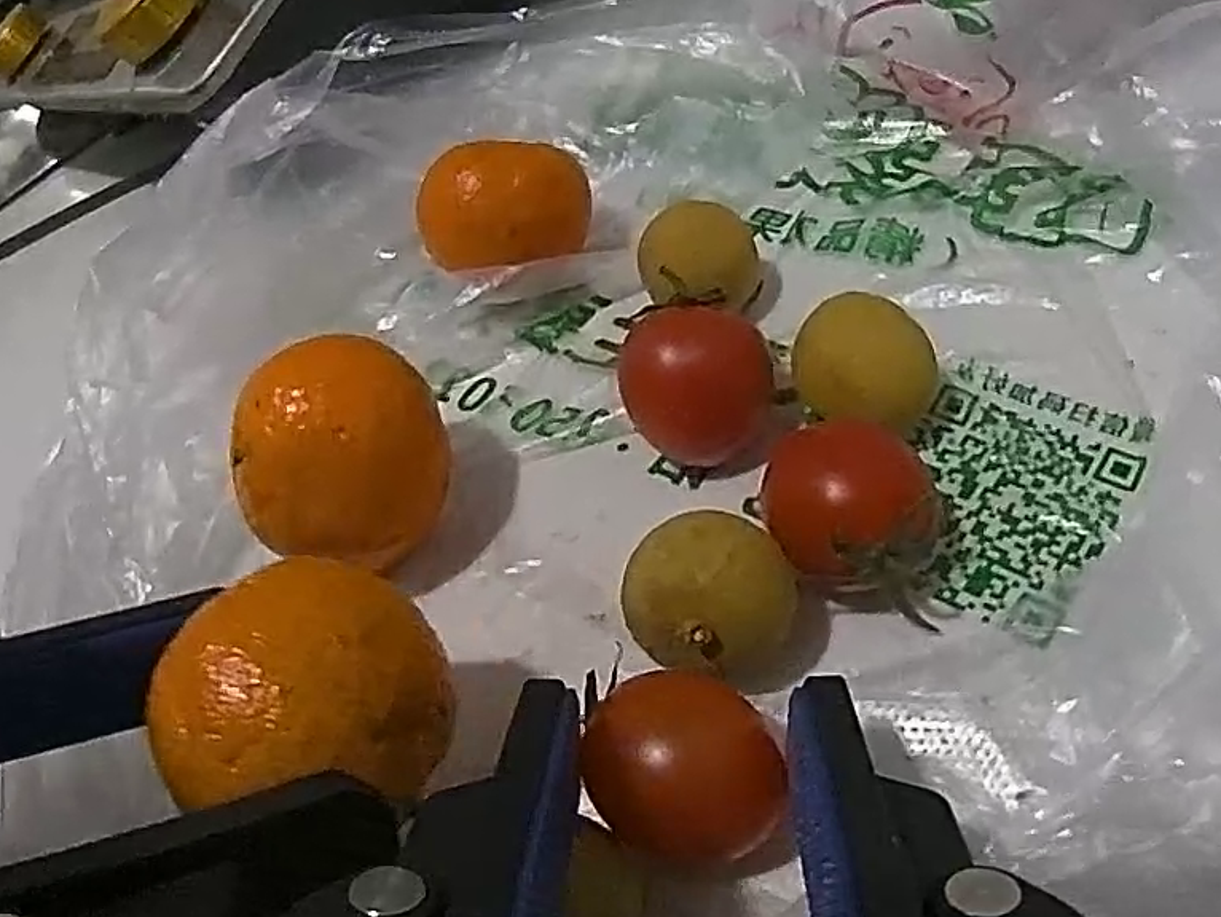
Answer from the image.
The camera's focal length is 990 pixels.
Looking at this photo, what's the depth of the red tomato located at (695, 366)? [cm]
16.9 centimetres
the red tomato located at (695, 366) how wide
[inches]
1.1 inches
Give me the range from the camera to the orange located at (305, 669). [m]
0.113 metres
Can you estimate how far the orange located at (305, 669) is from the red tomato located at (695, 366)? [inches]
3.3 inches
